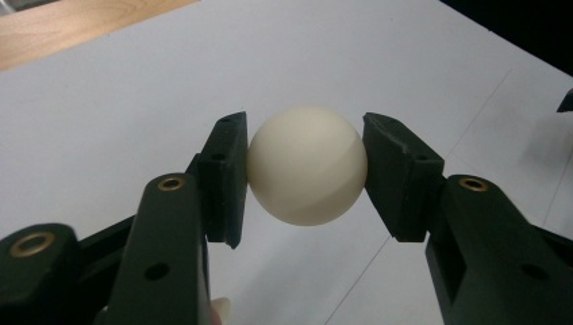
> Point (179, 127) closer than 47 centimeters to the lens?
Yes.
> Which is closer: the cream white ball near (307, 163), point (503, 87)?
cream white ball near (307, 163)
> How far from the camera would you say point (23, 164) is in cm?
19.4
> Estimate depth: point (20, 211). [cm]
17.9
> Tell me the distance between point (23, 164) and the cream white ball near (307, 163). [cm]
20.7
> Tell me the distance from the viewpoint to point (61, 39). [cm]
28.8
